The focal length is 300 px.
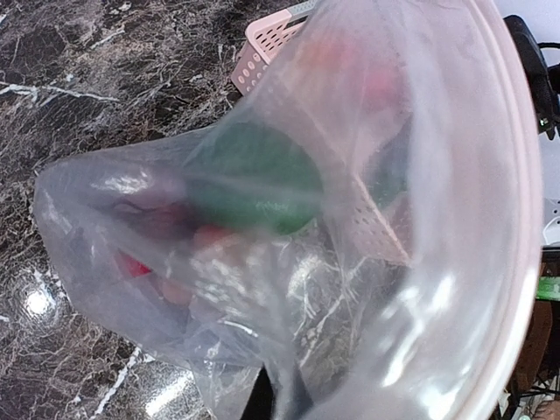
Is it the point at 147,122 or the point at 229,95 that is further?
the point at 229,95

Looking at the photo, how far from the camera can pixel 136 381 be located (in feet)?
0.792

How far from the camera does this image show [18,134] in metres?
0.211

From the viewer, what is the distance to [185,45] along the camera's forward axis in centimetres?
29.1

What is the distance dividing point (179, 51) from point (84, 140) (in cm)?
14.0

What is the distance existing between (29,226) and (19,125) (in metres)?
0.100

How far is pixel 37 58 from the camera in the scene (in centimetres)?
21.8

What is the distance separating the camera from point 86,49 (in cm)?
24.3

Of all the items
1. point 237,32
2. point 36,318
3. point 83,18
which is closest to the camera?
point 36,318

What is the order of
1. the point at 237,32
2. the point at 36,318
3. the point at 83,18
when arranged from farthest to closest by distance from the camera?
1. the point at 237,32
2. the point at 83,18
3. the point at 36,318

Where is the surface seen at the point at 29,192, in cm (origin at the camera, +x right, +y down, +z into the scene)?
(-22.6, -1.7, 21.5)

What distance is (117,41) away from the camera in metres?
0.258

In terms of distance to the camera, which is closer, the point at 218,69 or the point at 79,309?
the point at 79,309

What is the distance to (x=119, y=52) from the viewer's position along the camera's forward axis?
0.849 feet

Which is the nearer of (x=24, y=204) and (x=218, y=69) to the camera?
(x=24, y=204)

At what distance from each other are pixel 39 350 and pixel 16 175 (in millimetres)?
167

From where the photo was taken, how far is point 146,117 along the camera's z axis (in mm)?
269

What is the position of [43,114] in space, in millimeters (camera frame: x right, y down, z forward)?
(-224, -95, 223)

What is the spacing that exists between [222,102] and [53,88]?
18.3cm

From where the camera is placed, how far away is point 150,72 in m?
0.273

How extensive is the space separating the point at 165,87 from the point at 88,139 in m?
0.094

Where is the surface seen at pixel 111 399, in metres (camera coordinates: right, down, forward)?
(-0.159, 0.186, 0.227)

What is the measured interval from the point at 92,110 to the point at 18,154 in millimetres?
86
